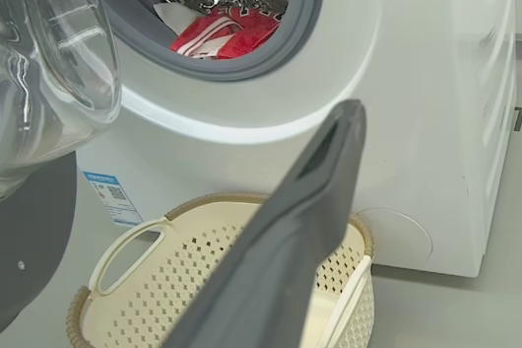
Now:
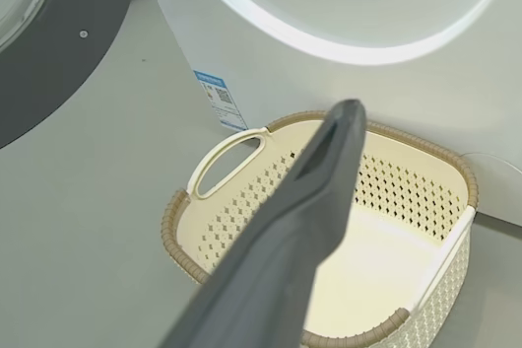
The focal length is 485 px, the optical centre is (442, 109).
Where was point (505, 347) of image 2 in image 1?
out of view
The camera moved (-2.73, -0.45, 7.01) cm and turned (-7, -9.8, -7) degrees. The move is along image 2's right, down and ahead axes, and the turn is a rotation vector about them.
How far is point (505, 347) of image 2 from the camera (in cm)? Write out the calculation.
Same point in image 1: out of view, so can't triangulate
Estimated depth ≈ 45.2 cm
